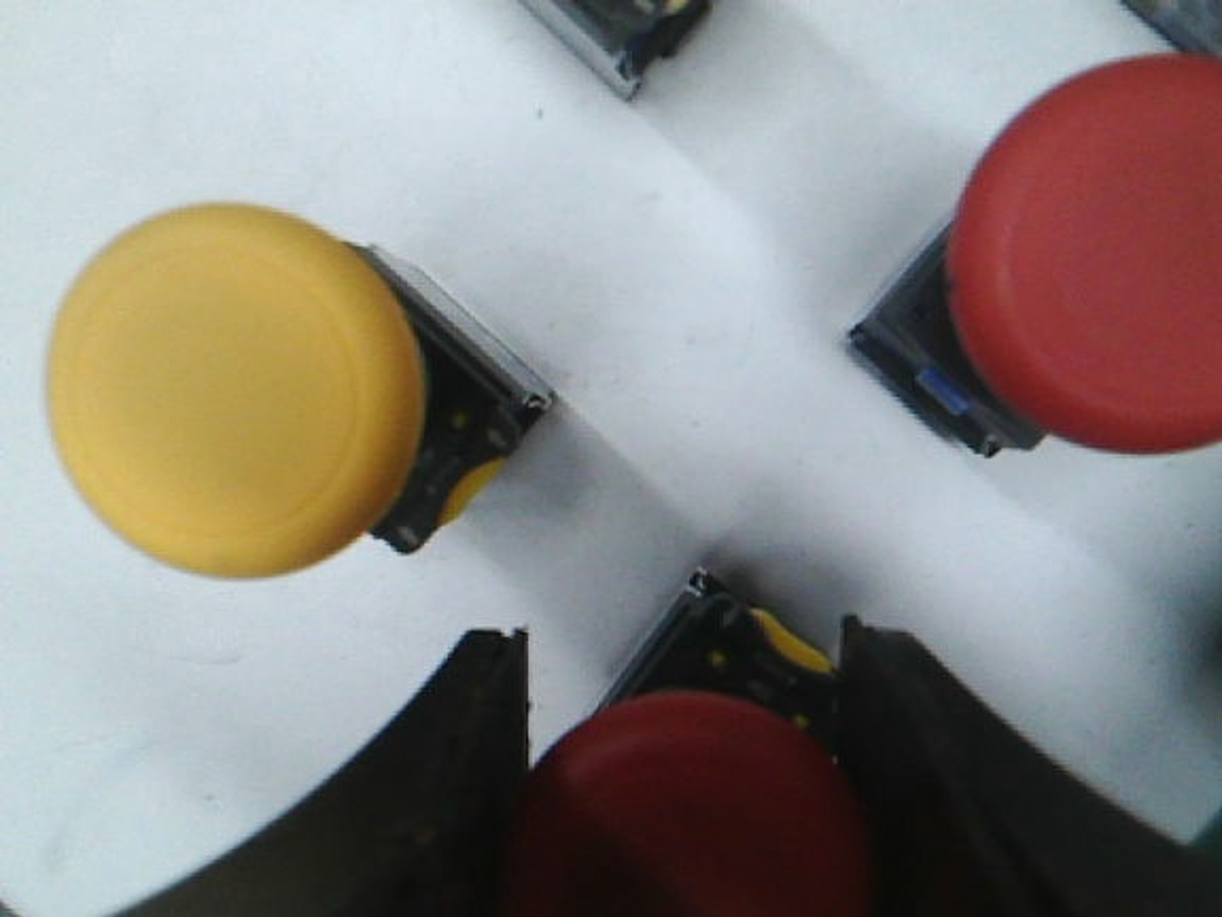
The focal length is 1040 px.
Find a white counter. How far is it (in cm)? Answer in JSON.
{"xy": [701, 274], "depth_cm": 17.6}
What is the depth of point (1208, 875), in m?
0.07
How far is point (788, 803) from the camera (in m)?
0.10
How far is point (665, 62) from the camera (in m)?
0.17
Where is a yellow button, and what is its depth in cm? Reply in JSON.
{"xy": [236, 389], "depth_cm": 10.4}
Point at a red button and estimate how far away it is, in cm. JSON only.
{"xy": [692, 858], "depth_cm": 10.0}
